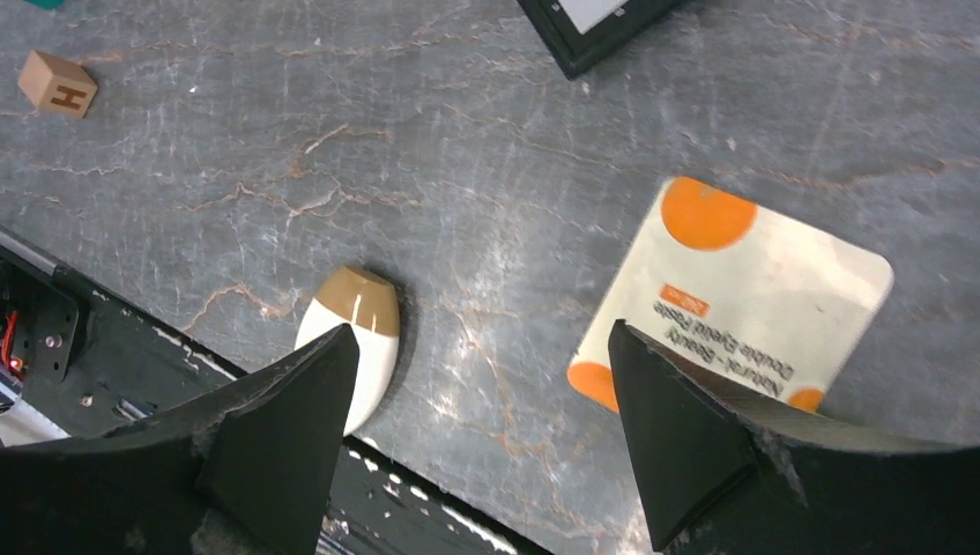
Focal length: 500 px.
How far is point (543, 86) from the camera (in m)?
0.25
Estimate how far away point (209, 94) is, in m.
0.33
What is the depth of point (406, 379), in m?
0.28
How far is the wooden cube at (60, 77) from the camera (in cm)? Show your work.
Physical size: about 3.9 cm
Edges: (48, 109), (67, 60)
Size in pixels = sqrt((67 - 48)^2 + (109 - 60)^2) = 53 px
Depth = focal length * physical size / size in pixels = 500 * 3.9 / 53 = 36.8 cm
